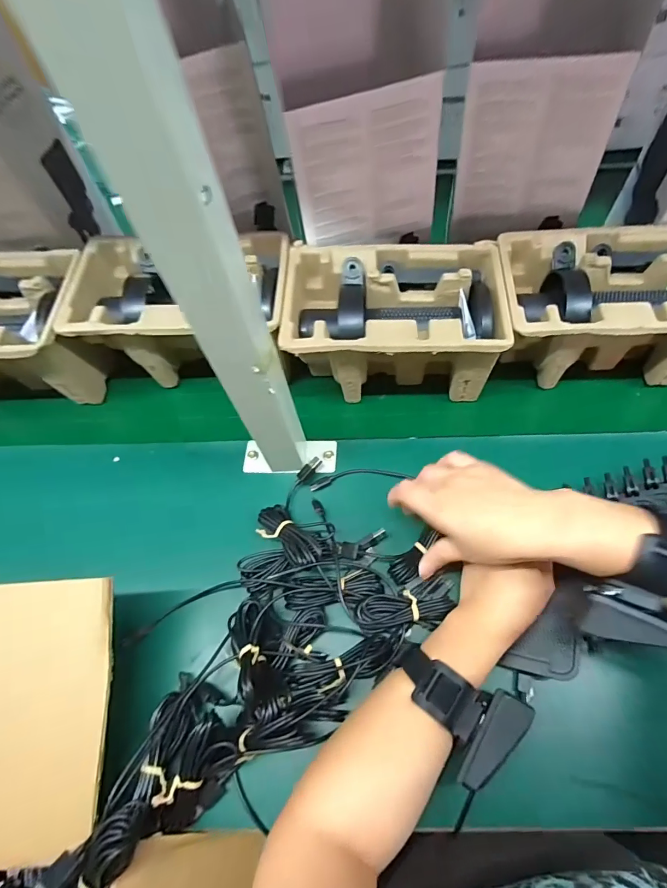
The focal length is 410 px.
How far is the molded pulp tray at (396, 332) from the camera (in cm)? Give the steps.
Edge pixels: (278, 334), (513, 334)
Actual size ≈ 26.6 cm
Apparent size = 513 - 278 = 235 px
Depth = focal length · actual size / apparent size = 410 · 26.6 / 235 = 46.4 cm
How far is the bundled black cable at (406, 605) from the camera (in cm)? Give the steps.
Edge pixels: (355, 623), (453, 600)
Actual size ≈ 9.0 cm
Apparent size = √((453 - 355)² + (623 - 600)²) = 101 px
Depth = focal length · actual size / apparent size = 410 · 9.0 / 101 = 36.5 cm
